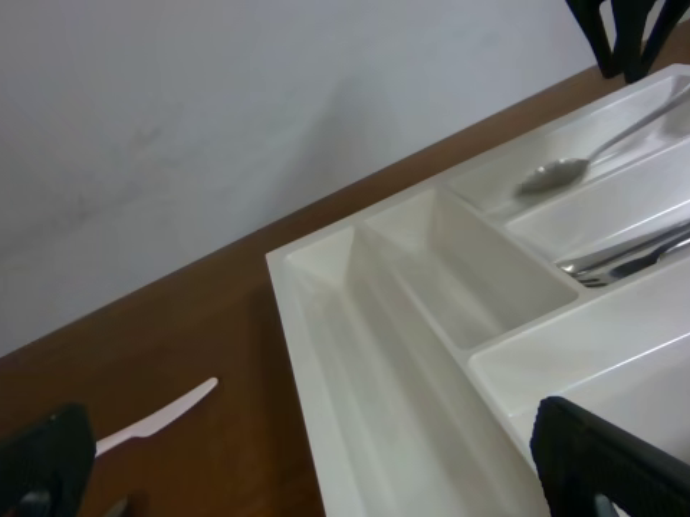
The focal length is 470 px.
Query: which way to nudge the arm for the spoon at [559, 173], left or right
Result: I'd say right.
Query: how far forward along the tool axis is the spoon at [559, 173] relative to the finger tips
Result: That'd be 14.3 in.
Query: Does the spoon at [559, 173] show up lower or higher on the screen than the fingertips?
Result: The spoon at [559, 173] is higher in the 2D image.
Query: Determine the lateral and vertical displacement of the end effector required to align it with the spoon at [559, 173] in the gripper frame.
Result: The gripper should go 9.1 in right and 1.9 in down.
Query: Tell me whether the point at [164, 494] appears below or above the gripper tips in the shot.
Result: The point at [164, 494] appears below the gripper tips in the shot.
